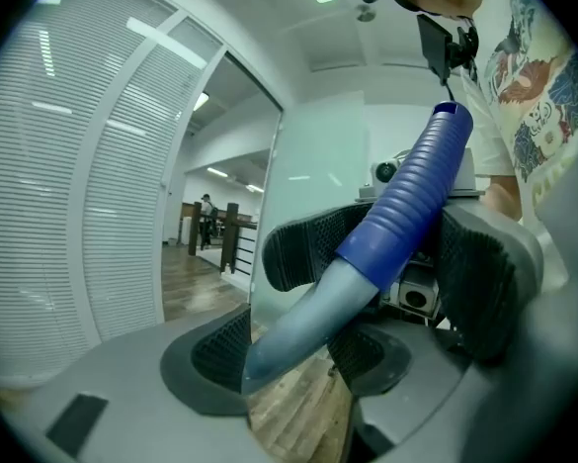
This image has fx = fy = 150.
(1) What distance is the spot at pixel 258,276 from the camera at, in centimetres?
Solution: About 152.9 cm from the camera.
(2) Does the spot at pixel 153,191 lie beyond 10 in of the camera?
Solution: Yes.
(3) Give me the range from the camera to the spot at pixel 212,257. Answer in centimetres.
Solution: Around 332.1 cm.
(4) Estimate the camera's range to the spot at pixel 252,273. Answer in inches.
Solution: Roughly 61.8 in from the viewpoint.
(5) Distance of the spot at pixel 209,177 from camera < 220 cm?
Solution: No.
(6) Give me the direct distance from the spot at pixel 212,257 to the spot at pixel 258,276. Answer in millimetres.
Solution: Straight line: 2343 mm.
